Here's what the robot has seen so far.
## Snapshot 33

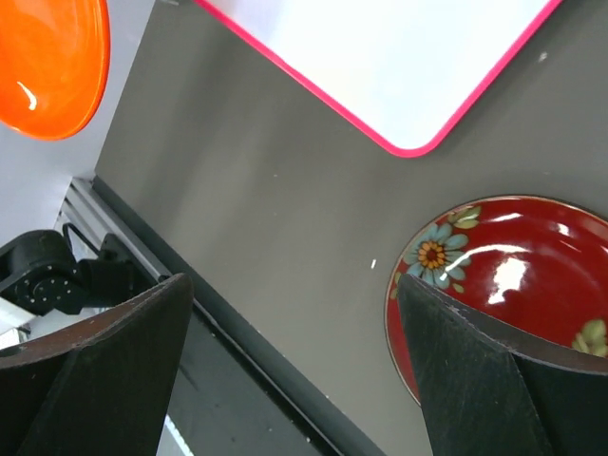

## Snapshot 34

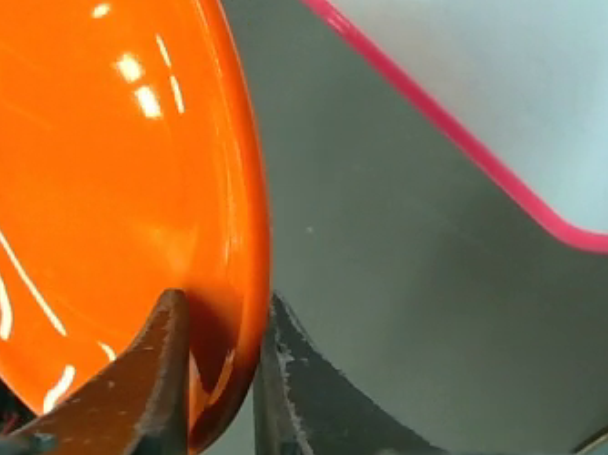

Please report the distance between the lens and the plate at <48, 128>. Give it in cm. 17.6 cm
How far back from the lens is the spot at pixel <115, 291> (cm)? 17.4 cm
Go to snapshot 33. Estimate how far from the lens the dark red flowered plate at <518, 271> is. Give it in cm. 23.3 cm
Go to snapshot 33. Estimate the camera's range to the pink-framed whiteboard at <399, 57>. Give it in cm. 24.7 cm
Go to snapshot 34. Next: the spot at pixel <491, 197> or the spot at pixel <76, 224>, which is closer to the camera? The spot at pixel <76, 224>
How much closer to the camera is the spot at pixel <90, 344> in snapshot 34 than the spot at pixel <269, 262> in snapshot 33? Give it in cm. 18.6 cm
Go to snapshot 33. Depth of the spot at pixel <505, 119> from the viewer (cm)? 25.6 cm
